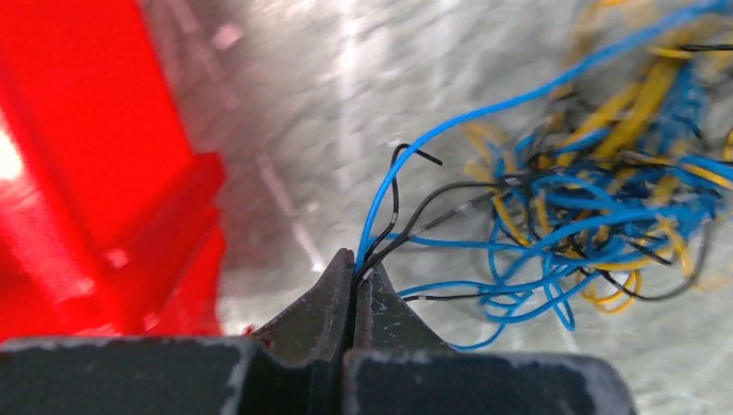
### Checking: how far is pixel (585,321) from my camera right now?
around 7.3 in

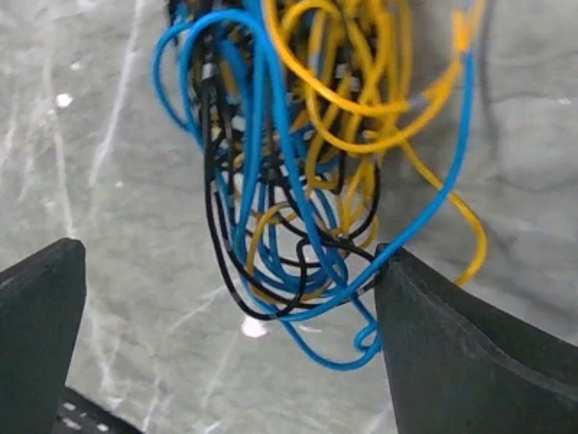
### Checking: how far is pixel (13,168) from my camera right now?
around 10.0 in

